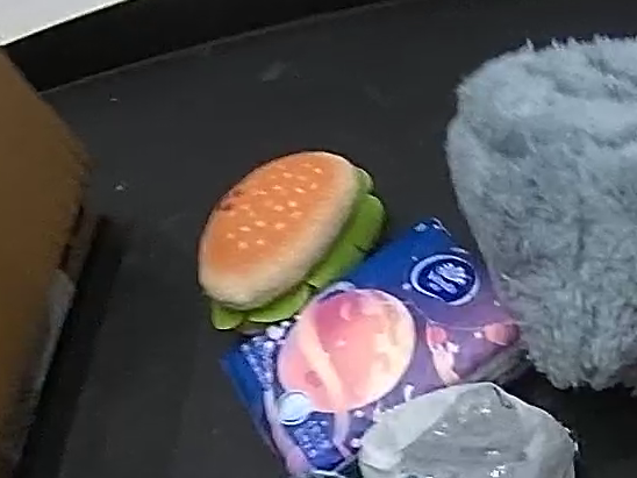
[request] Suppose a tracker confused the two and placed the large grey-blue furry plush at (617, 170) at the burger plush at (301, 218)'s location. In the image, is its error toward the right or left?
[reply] left
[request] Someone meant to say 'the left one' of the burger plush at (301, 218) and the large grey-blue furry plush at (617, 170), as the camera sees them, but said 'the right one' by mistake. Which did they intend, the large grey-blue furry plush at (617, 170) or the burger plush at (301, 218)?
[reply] the burger plush
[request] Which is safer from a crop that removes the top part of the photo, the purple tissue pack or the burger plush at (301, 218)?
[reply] the purple tissue pack
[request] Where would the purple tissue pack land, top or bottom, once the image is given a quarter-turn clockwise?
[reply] bottom
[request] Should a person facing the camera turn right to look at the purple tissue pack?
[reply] no
